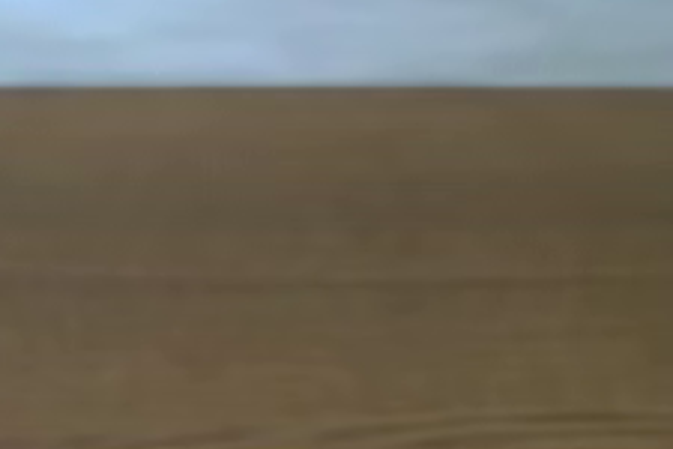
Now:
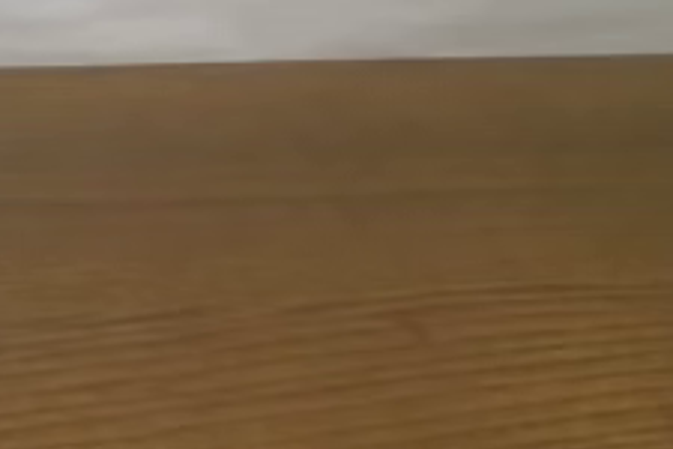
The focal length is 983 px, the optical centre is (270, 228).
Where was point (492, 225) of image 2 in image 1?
[534, 328]
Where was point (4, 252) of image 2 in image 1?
[41, 347]
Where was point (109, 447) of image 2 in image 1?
out of view
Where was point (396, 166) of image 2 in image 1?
[441, 241]
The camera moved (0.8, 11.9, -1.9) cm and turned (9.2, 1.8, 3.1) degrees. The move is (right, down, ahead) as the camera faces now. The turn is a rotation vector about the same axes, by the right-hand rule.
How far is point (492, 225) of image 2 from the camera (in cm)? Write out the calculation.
Match in image 1: (534, 328)
Lens distortion: small
Corrected for the turn = (534, 328) rotated by (-9.2, -1.8, -3.1) degrees = (518, 476)
Parallax in y = 476 - 225 = 251 px
Pixels from centre = 476 - 228 = 248 px
Depth = (focal length · move down - pixels from centre · move ahead) / parallax = (983 · 11.9 - 248 · (-1.9)) / 251 = (11697.7 - (-471.2)) / 251 = 12168.9 / 251 = 48.5 cm
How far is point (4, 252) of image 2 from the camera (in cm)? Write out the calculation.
Match in image 1: (41, 347)
Lens distortion: small
Corrected for the turn = (41, 347) rotated by (-9.2, -1.8, -3.1) degrees = (11, 527)
Parallax in y = 527 - 252 = 275 px
Pixels from centre = 527 - 228 = 299 px
Depth = (focal length · move down - pixels from centre · move ahead) / parallax = (983 · 11.9 - 299 · (-1.9)) / 275 = (11697.7 - (-568.1)) / 275 = 12265.8 / 275 = 44.6 cm
